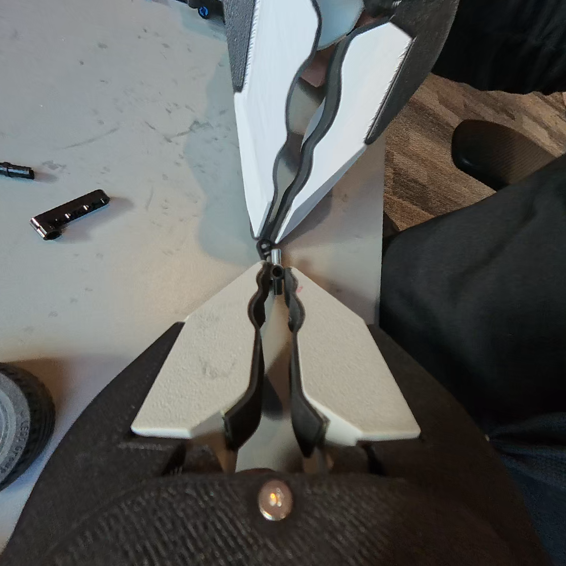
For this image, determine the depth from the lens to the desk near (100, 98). 151 millimeters
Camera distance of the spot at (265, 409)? 138 millimeters
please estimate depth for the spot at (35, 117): 135 millimeters
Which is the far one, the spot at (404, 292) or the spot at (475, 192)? the spot at (475, 192)
